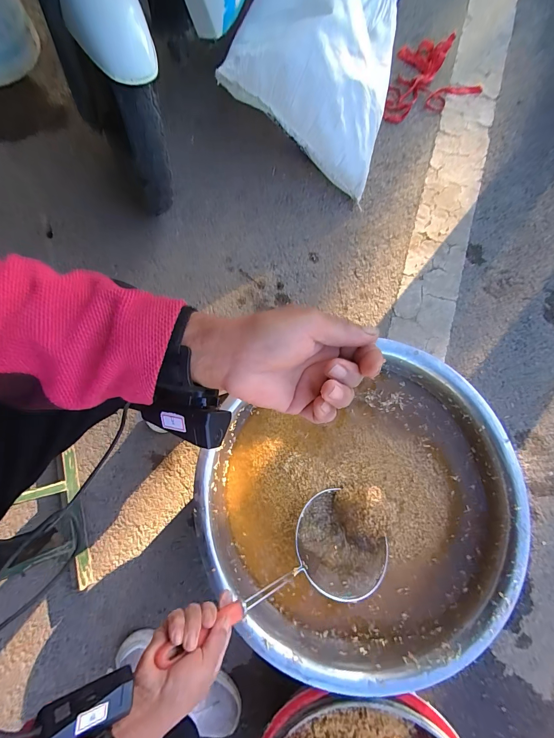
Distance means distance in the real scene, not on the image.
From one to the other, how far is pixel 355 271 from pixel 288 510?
57.8 centimetres

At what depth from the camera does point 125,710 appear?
0.941 ft

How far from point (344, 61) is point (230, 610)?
3.326 feet

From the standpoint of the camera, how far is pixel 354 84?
691 mm

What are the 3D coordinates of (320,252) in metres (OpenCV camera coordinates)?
(0.114, -0.302, 0.819)

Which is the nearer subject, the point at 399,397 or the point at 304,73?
the point at 399,397

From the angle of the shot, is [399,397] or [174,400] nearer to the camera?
[174,400]

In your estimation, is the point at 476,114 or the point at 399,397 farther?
the point at 476,114

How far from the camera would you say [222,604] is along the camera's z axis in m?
0.42

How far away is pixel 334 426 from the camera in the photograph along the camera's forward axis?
0.63 metres

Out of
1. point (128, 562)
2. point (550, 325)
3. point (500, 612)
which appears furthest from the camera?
point (550, 325)

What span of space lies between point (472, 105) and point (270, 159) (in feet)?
1.92

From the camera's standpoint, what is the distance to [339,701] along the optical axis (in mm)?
486

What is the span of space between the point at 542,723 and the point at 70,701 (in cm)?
84.9

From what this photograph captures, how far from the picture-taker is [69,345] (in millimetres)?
213

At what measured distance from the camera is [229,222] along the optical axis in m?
0.82

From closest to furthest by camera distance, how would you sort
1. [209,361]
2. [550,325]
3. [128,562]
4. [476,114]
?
[209,361], [128,562], [550,325], [476,114]

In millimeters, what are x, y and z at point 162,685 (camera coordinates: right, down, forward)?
(-117, 324, 322)

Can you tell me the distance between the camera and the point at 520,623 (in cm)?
63.9

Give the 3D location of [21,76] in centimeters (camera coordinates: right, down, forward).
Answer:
(-67.7, -77.5, 83.4)

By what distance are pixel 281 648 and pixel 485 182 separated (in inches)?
44.20

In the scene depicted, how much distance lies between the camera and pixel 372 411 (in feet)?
2.06

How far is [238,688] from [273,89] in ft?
4.04
